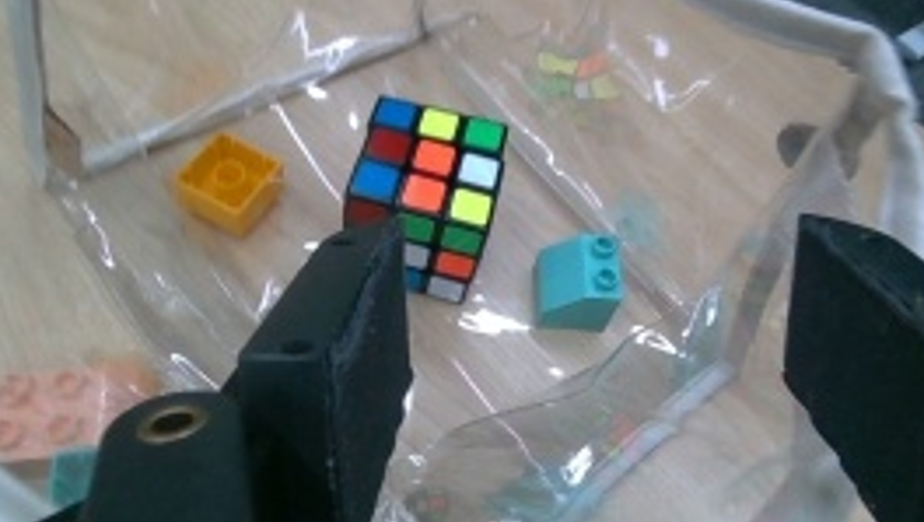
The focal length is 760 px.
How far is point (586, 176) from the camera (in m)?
0.38
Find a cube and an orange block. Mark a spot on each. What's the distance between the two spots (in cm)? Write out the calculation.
Cube: pixel (428, 166), depth ≈ 29.5 cm
Orange block: pixel (229, 183), depth ≈ 32.0 cm
Offset across the image ≈ 8.8 cm
Depth offset = 32.0 - 29.5 = 2.5 cm
Straight-line distance = sqrt(offset across the image^2 + depth offset^2) = sqrt(8.8^2 + 2.5^2) = 9.1 cm
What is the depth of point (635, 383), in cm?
32.1
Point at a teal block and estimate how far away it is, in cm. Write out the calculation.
Pixel: (579, 264)
Edges: (579, 236), (579, 327)
Apparent size = 327 - 236 = 91 px
Actual size ≈ 3.9 cm
Depth = focal length * actual size / apparent size = 760 * 3.9 / 91 = 32.6 cm
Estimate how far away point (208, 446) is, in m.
0.06
